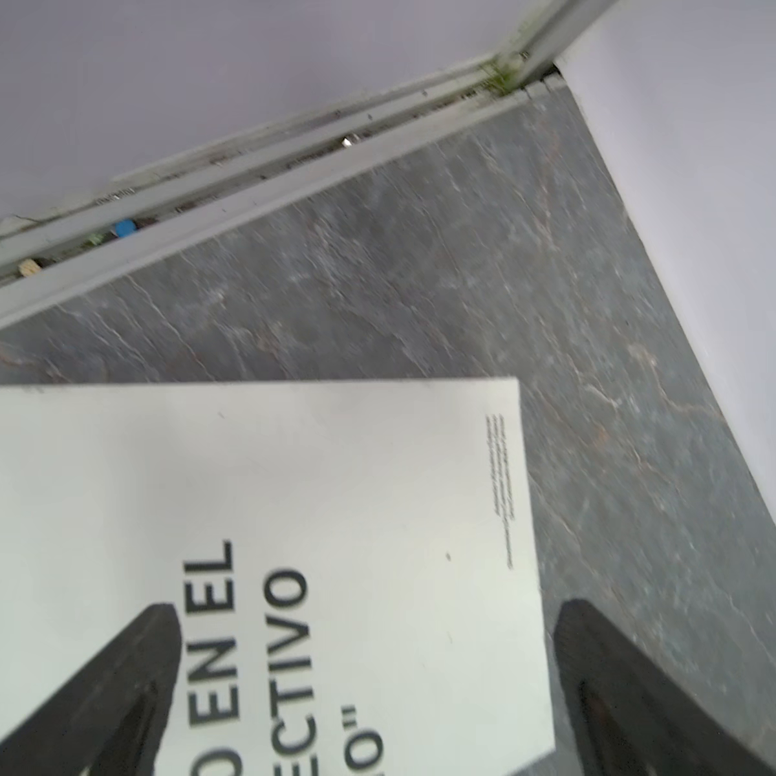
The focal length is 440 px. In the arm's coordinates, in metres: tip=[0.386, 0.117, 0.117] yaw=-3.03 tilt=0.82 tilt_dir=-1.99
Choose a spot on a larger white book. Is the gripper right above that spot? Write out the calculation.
Larger white book: pixel (56, 499)
Spot straight below the gripper: (266, 580)
Gap right in the image ≈ -0.062 m
Gap up in the image ≈ 0.026 m
Image right, in the arm's axes = (cos(yaw), sin(yaw)) = (cos(-3.03), sin(-3.03)) = (-0.994, -0.111)
Image up, in the arm's axes = (-sin(yaw), cos(yaw)) = (0.111, -0.994)
Move = gap right * image right + gap up * image up = -0.062 * (-0.994, -0.111) + 0.026 * (0.111, -0.994) = (0.065, -0.019) m
Goal = tip + move = (0.386, 0.117) + (0.065, -0.019) = (0.451, 0.098) m
Distance to move = sqrt(0.065^2 + (-0.019)^2) = 0.068 m
Lined up (within 0.02 m)? 0.068 >= 0.02, so no
